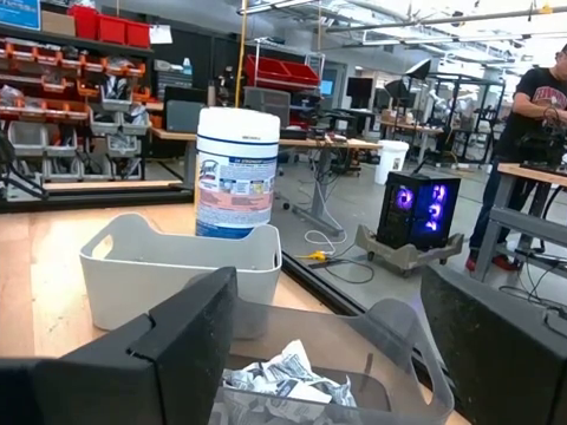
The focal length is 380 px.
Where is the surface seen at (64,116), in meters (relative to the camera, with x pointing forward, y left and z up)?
(2.132, 1.213, 0.533)

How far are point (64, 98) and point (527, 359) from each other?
2.518 m

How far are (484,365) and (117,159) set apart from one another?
2.550m

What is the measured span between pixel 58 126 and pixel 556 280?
351.9cm

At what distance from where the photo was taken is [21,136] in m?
2.071

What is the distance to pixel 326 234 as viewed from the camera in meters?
3.353

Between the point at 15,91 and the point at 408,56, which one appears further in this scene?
the point at 408,56

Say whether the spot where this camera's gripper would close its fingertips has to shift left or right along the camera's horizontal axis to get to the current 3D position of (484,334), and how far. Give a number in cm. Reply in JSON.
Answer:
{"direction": "right", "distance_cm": 2.8}

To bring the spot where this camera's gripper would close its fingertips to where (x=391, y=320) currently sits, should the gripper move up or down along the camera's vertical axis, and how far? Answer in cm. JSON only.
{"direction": "down", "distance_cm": 8.7}

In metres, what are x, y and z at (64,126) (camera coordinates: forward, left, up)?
(2.177, 1.238, 0.484)

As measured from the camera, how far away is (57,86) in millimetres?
2120

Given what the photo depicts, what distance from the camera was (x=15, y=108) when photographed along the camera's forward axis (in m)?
2.018

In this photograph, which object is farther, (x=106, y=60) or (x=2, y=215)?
(x=106, y=60)

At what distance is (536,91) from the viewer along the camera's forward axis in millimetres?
2473

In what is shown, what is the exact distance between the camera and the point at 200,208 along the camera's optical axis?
51.0cm

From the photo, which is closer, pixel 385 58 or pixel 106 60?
pixel 106 60

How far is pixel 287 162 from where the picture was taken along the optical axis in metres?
5.255

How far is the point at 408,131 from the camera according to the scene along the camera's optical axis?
509.7 cm

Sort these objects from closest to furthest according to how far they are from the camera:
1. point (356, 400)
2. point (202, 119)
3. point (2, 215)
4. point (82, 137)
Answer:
point (356, 400)
point (202, 119)
point (2, 215)
point (82, 137)

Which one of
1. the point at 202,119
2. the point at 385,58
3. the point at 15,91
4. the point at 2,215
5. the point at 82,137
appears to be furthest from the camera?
the point at 385,58

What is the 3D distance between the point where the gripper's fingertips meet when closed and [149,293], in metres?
0.317

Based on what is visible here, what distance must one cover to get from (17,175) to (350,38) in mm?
5380

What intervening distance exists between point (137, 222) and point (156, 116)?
233.1 cm

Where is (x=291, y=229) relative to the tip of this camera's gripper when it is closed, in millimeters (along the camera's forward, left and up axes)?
(3229, -55, -129)

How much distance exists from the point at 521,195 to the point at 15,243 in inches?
111.47

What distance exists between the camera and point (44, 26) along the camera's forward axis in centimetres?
199.0

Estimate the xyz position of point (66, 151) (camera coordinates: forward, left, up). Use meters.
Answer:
(2.177, 1.224, 0.344)
